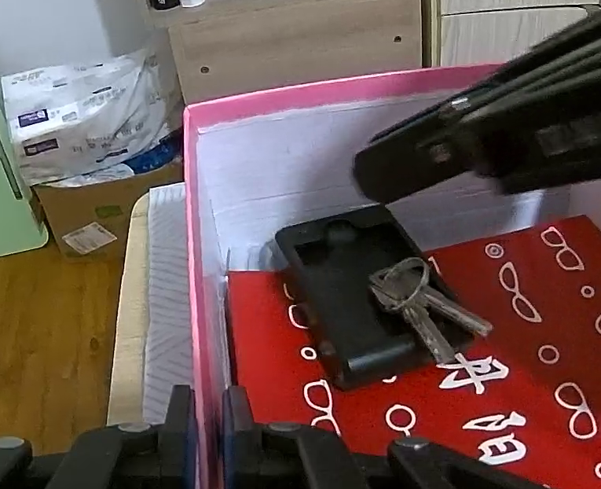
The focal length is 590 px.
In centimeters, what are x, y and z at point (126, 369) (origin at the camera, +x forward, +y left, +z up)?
(28.4, 8.7, -6.3)

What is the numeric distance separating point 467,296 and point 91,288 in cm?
121.0

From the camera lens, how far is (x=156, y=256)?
340mm

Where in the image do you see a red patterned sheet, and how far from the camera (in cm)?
[543,397], 22.5 cm

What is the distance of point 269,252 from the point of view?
0.962 feet

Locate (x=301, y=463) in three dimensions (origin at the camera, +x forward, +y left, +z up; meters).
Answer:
(0.093, -0.001, -0.036)

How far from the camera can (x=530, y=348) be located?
24.4 cm

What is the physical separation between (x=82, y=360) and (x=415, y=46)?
3.034 ft

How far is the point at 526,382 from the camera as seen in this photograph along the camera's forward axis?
231 millimetres

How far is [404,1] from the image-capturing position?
98.5 cm

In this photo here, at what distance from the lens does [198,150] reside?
0.255 metres

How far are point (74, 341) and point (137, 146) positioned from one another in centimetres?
45.1

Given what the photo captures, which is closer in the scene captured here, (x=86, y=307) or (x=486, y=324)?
(x=486, y=324)

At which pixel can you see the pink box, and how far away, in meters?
(273,105), 0.255 meters

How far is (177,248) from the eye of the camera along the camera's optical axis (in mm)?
342

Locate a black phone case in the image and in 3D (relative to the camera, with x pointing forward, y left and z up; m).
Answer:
(336, 288), at (0.258, -0.016, -0.019)

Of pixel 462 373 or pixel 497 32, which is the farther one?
pixel 497 32

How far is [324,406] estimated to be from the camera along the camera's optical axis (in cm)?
22.5

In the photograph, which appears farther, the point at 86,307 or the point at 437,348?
the point at 86,307

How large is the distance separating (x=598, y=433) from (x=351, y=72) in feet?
3.065
